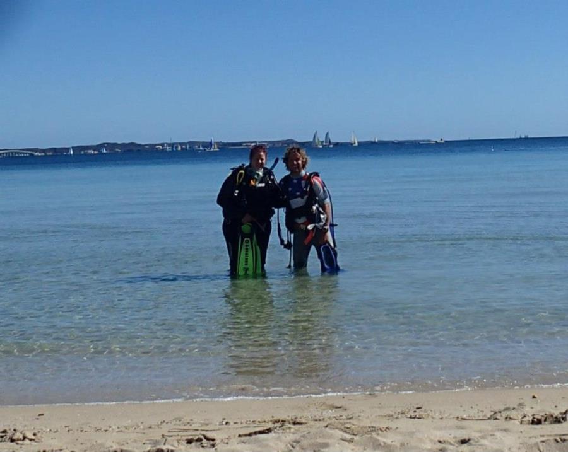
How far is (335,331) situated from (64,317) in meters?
2.48

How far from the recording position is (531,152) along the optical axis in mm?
75500

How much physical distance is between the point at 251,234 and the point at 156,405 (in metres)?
4.57

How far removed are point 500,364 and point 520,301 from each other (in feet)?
7.16

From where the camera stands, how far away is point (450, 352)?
620 cm

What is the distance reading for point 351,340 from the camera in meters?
6.69

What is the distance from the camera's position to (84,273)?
414 inches

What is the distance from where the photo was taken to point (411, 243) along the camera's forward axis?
1238 centimetres

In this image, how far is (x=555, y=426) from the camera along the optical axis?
14.2 ft

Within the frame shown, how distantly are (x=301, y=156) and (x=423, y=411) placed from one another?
15.7 ft

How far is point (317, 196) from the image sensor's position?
9195 mm

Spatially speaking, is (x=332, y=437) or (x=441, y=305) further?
(x=441, y=305)

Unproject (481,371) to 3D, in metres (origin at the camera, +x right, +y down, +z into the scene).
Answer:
(1.27, 0.94, 5.70)

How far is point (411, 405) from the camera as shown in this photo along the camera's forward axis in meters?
4.96

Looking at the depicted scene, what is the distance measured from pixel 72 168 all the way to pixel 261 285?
2657 inches

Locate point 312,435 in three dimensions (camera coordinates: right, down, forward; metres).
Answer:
(0.13, 1.00, 4.23)

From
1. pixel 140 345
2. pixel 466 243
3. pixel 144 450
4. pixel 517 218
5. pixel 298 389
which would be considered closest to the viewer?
pixel 144 450

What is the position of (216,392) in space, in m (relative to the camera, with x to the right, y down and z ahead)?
(-0.41, 1.02, 5.43)

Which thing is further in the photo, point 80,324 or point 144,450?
point 80,324

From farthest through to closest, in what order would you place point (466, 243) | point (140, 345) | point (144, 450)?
point (466, 243) > point (140, 345) > point (144, 450)

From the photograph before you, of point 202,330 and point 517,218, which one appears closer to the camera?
point 202,330

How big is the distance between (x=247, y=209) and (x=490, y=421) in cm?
522

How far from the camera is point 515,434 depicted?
4.20 m
